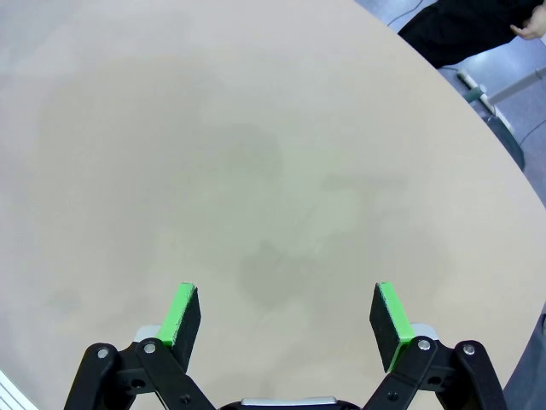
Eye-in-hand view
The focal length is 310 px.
**What depth would a depth sensor at the camera report for point (299, 258)? I need it in meters. Tell me briefly.**
Point (299, 258) appears at a camera distance of 0.272 meters.

**Give me the depth of point (98, 277). I need it in meters. Tell me briefly.**
In camera coordinates, point (98, 277) has a depth of 0.241 meters.

**If you measured from the camera, how much farther would point (123, 143) be than point (420, 366)? I need it in meters. Tell me briefly.**
Depth-wise, point (123, 143) exceeds point (420, 366) by 0.177 meters.

**What's the distance from my viewpoint to point (192, 307)? I need it in meters. Tell me briefly.**
The estimated depth of point (192, 307) from the camera is 0.123 meters.

